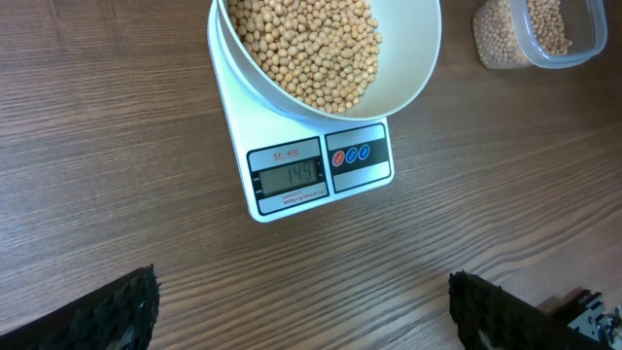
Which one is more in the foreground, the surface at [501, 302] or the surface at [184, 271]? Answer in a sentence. The closer one is the surface at [501, 302].
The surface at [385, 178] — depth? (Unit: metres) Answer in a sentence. The surface at [385, 178] sits about 0.315 m away.
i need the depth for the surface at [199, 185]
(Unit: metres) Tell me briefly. 0.259 m.
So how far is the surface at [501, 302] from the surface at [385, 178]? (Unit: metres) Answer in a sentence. My estimate is 0.241 m.
